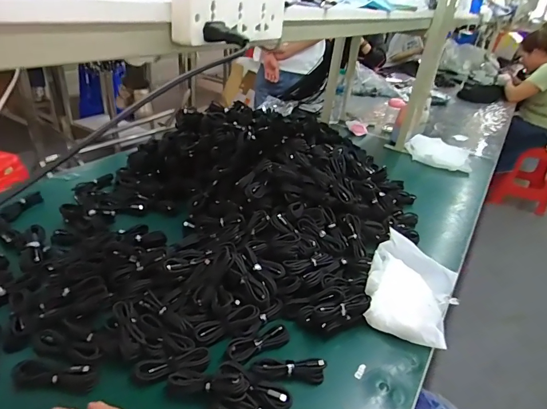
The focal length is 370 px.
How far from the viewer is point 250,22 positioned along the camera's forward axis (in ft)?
1.419

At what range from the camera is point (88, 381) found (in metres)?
0.530

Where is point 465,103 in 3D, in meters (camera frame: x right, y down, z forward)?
(1.060, -0.558, 2.069)

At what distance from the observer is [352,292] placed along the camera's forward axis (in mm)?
730

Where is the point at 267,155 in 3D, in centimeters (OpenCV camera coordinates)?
(-1.4, -11.6, 88.0)

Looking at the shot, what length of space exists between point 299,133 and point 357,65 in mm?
1296

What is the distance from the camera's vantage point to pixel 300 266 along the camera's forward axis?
0.703m

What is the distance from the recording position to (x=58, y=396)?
52.6 cm

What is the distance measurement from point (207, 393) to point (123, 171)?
25.48 inches

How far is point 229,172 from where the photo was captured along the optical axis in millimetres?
868

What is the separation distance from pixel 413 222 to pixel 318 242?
316mm

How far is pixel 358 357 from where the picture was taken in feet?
1.991

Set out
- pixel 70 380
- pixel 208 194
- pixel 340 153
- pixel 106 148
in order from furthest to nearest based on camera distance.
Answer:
pixel 106 148, pixel 340 153, pixel 208 194, pixel 70 380

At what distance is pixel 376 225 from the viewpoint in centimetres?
86.4

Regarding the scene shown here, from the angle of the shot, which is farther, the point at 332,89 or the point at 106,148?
the point at 106,148

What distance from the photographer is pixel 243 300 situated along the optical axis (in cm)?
65.2

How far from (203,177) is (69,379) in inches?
20.94

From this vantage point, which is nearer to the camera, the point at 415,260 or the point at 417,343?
the point at 417,343

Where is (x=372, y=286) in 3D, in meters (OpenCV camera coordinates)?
(0.186, 0.154, 0.704)

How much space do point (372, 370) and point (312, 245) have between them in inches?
10.59

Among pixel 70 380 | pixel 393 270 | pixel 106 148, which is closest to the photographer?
pixel 70 380

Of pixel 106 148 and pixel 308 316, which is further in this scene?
pixel 106 148

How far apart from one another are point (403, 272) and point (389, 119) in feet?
3.138
